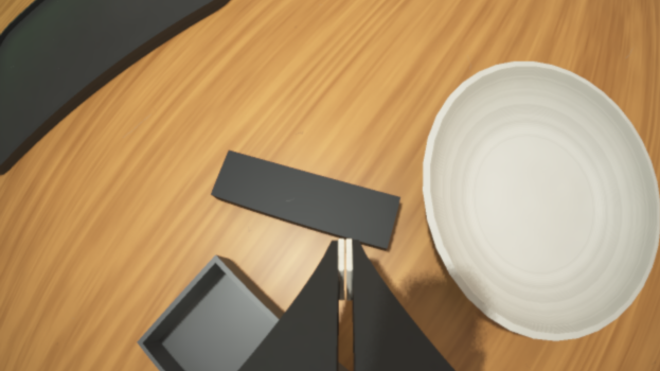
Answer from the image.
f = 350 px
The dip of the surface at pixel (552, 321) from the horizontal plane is 55°.
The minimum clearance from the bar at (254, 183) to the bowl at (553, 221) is 0.6 in.
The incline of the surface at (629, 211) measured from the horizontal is 44°.
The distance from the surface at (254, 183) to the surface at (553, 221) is 6.0 in.
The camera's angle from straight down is 18°.
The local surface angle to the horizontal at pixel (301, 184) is 0°.
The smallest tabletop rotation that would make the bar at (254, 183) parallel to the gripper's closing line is 17°.
